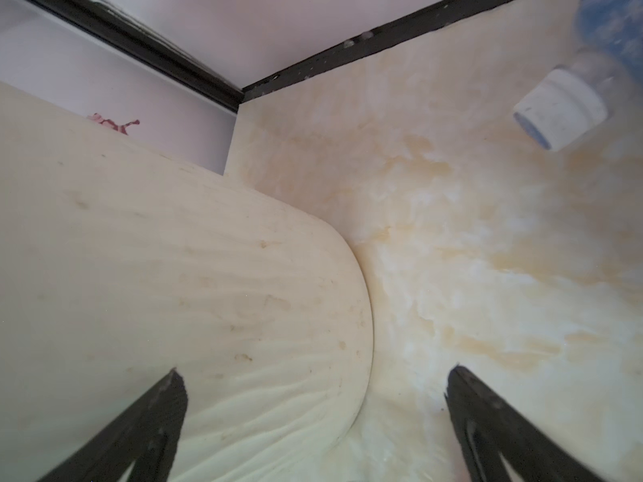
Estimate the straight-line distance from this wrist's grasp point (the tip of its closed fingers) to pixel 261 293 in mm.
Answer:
55

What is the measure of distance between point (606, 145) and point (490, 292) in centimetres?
9.2

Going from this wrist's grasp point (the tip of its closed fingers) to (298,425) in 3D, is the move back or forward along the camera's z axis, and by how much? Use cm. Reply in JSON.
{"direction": "forward", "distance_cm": 5.9}

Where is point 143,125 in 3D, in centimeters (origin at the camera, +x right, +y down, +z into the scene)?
(-28.6, -17.4, 41.8)

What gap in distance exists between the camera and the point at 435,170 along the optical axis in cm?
20.3

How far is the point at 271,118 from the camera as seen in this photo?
0.374 meters

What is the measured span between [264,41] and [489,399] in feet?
1.370

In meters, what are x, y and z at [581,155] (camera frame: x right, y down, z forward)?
(0.141, -0.044, 0.148)

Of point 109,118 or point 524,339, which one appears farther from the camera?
point 109,118

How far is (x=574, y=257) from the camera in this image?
0.146m

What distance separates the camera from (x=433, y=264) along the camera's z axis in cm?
19.5

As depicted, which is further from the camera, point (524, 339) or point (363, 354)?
point (363, 354)

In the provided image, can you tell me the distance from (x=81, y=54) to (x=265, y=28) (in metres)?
0.264

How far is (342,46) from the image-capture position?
0.313 meters

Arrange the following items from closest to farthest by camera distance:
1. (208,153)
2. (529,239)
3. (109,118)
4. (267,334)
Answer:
(267,334), (529,239), (109,118), (208,153)

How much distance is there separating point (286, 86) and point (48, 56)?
312 mm

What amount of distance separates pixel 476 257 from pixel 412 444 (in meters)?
0.124

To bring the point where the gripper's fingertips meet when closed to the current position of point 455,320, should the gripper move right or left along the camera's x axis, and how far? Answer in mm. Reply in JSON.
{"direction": "right", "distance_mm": 90}

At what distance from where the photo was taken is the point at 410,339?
198 millimetres

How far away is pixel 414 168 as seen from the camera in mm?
215

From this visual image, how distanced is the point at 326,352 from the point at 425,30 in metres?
0.264

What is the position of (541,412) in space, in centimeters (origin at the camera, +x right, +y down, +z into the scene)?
(11.4, 8.3, 14.7)

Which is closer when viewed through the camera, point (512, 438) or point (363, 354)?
point (512, 438)

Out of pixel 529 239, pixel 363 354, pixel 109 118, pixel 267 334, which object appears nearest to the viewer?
pixel 267 334

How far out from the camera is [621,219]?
136mm

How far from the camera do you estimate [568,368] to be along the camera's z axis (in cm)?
14.2

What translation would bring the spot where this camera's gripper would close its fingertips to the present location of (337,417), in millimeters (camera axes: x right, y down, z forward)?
(14, 66, 93)
